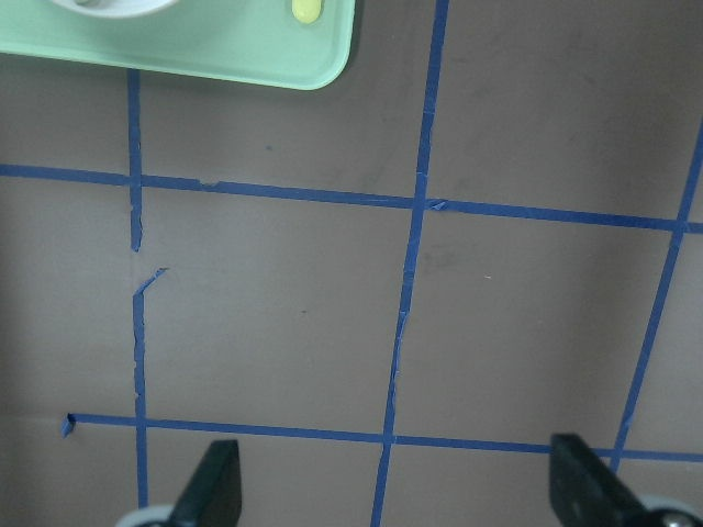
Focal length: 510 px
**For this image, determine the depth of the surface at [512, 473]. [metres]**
0.522m

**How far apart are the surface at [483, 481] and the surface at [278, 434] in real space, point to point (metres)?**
0.216m

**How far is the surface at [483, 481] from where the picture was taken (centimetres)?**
52.4cm

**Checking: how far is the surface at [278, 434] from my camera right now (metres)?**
0.504m

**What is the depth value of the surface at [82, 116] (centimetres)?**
41.9cm

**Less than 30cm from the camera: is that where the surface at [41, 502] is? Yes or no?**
no

